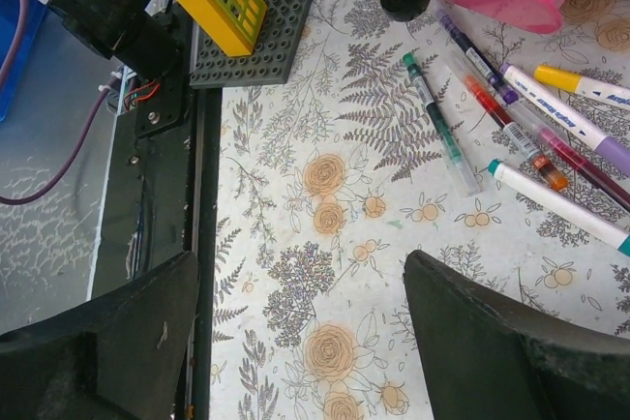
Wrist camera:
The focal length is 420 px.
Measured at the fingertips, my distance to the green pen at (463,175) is 19.6 centimeters.
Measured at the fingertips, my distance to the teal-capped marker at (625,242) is 21.3 centimeters.
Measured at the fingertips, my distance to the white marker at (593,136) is 23.7 centimeters.
